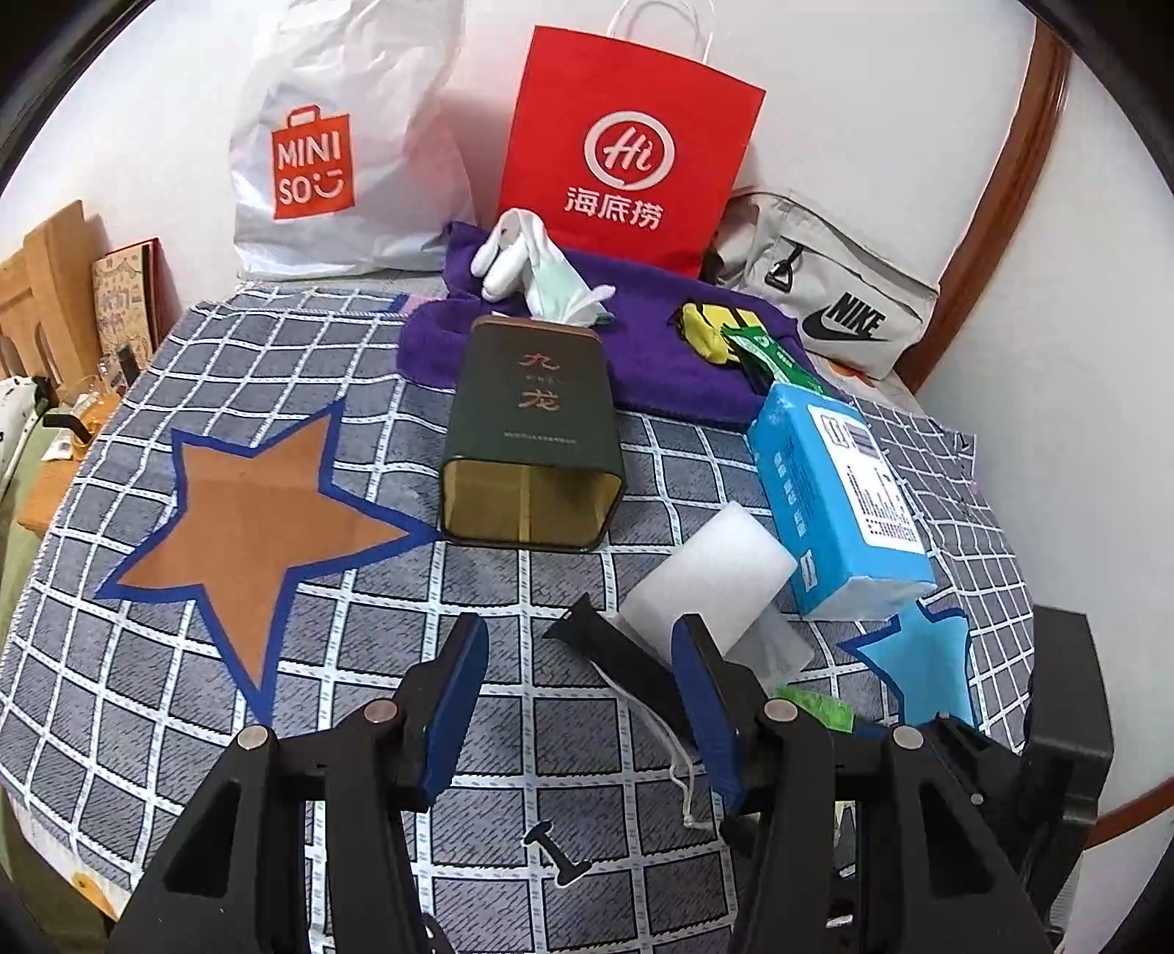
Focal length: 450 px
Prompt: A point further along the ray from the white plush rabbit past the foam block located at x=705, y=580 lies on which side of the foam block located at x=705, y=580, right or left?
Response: right

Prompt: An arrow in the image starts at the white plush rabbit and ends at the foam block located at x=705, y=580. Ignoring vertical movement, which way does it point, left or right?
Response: right

